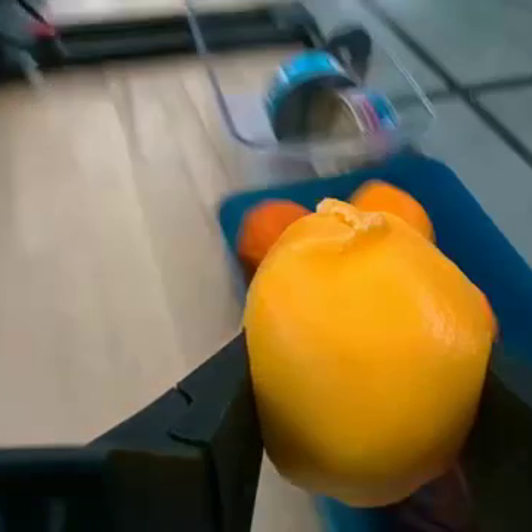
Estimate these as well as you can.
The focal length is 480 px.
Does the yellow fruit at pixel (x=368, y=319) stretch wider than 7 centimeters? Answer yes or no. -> No
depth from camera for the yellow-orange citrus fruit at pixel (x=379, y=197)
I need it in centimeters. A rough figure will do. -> 34 centimeters
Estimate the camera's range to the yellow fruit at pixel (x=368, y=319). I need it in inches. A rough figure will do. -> 3 inches
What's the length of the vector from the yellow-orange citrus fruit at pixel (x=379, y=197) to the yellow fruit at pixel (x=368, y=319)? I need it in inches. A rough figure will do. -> 10 inches
